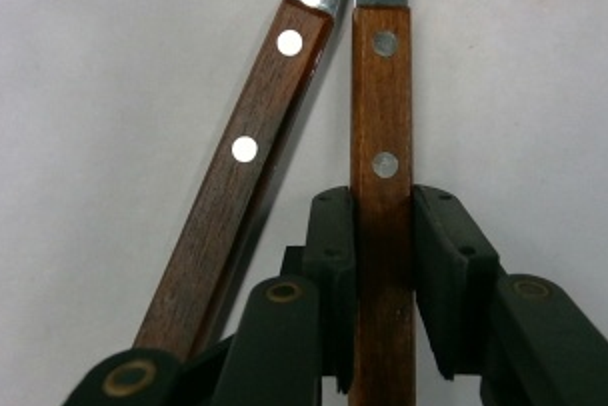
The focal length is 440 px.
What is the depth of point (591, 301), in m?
0.109
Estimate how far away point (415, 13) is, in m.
0.109
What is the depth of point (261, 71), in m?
0.102
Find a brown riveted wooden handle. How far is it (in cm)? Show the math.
Position in the image: (189, 297)
Endpoints: (209, 171), (262, 193)
Span in pixels = √((262 − 209)² + (193 − 171)²) = 57 px
True span ≈ 1.4 cm
Depth = focal length × true span ÷ span in pixels = 440 × 1.4 ÷ 57 = 10.8 cm
